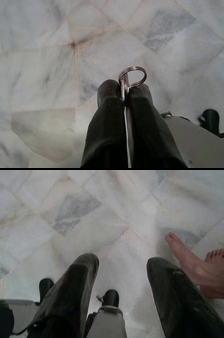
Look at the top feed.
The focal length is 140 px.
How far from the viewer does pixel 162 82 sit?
0.67 meters

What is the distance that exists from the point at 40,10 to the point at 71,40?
0.28 meters

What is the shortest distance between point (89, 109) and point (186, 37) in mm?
580

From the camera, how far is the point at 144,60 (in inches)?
27.03

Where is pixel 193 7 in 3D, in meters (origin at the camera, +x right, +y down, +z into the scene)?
(0.385, -0.367, 0.677)

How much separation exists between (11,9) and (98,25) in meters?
0.57

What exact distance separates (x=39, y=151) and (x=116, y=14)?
0.82 metres

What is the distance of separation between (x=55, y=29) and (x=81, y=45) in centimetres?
17.7

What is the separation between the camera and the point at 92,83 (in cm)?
71.3

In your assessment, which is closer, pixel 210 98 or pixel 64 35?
pixel 210 98

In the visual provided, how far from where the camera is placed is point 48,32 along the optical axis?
0.77 meters

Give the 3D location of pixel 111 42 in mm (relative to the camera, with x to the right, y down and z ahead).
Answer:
(-10, -206, 710)

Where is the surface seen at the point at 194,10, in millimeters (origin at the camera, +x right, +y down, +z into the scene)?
(389, -350, 675)

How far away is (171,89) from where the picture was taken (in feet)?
2.17

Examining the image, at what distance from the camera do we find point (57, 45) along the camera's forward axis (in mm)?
752

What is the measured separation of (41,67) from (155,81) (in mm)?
598

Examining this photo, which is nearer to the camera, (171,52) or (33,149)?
(171,52)

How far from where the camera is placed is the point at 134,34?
0.70 m

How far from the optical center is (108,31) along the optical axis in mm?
715

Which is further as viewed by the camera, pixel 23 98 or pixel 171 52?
pixel 23 98

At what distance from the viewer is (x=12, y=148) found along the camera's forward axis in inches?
31.26
